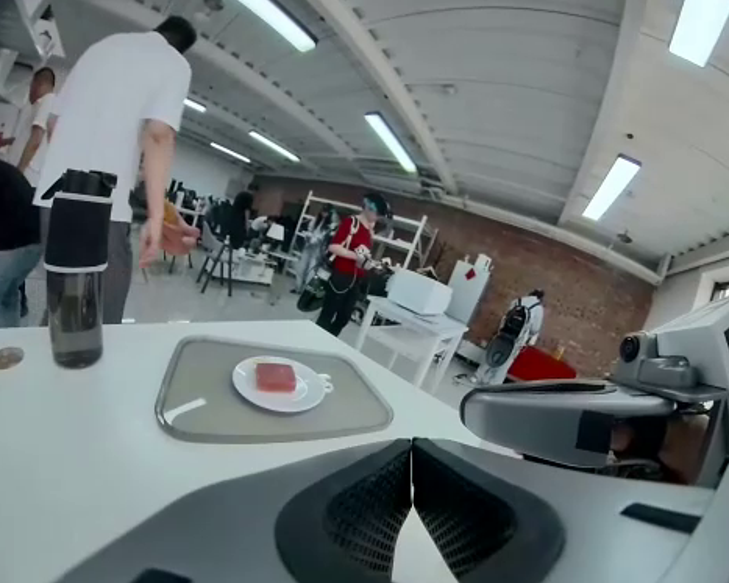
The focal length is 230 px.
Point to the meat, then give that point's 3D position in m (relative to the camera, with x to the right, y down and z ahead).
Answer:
[273, 376], at (-0.149, 0.133, 0.364)

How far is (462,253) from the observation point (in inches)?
151.45

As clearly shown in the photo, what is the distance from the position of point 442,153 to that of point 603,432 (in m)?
3.926

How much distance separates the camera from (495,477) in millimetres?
54

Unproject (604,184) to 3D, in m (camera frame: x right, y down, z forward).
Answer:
(2.059, -1.061, 1.385)

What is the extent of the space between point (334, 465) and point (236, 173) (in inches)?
278.29

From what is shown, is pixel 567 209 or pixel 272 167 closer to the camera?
pixel 567 209

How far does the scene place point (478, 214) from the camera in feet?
12.435

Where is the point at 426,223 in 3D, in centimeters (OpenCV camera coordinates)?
(108.4, -124.0, 410.5)

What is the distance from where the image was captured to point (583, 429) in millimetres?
67

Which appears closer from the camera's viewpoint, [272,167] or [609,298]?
[609,298]

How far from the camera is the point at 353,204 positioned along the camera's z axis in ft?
16.899

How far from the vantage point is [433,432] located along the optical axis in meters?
0.388

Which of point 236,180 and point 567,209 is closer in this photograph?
point 567,209

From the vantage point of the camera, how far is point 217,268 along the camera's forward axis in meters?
3.285

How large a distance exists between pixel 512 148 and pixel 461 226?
1.745 meters

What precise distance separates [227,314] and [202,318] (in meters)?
0.310

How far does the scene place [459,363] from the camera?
130.97 inches
